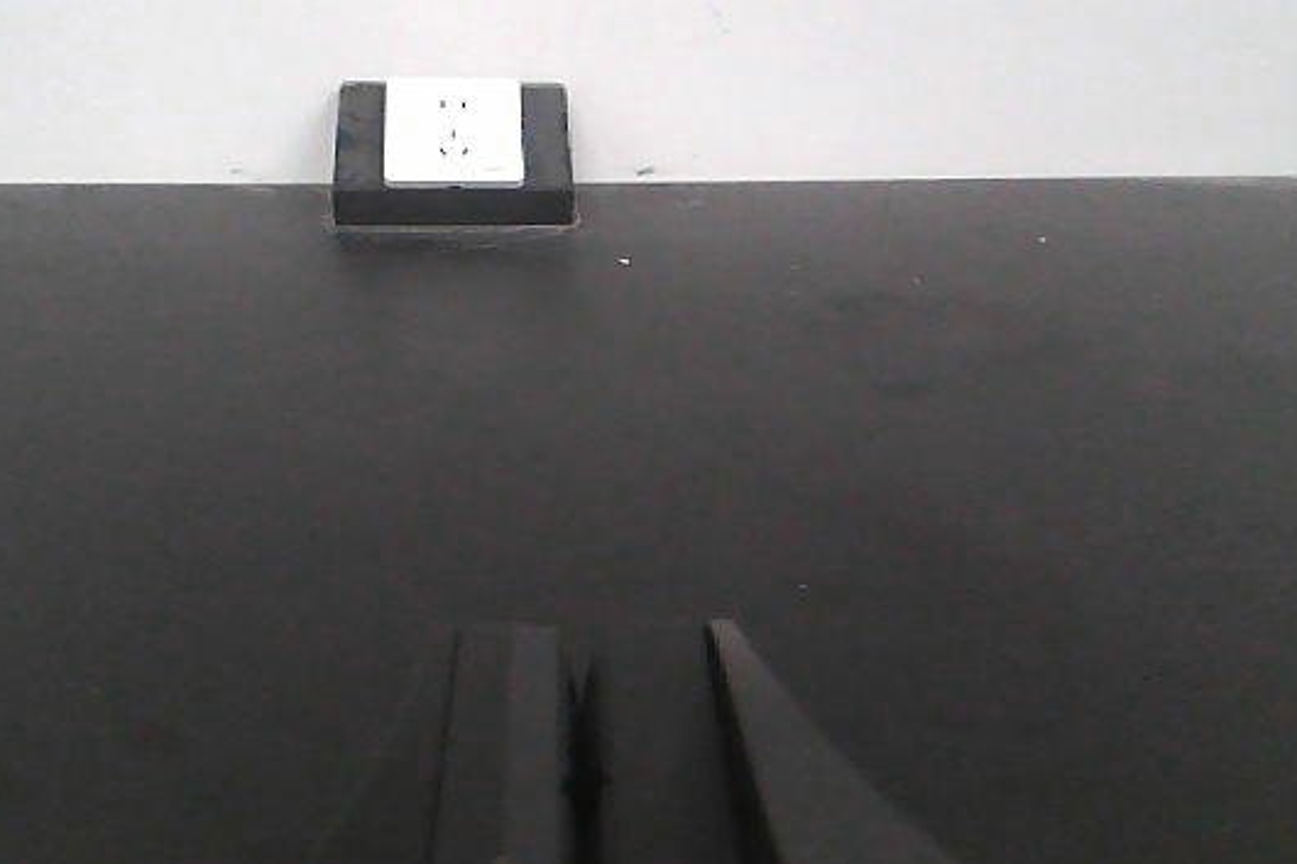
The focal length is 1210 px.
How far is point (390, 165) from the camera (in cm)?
73.3
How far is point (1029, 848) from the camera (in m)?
0.32
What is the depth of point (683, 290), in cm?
65.2
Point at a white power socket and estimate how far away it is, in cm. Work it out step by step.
Position in the image: (453, 128)
Edges: (385, 133), (522, 133)
Span in pixels = 522 - 385 = 137 px
Actual span ≈ 8.4 cm
Depth = focal length · actual span / span in pixels = 1210 · 8.4 / 137 = 74.2 cm
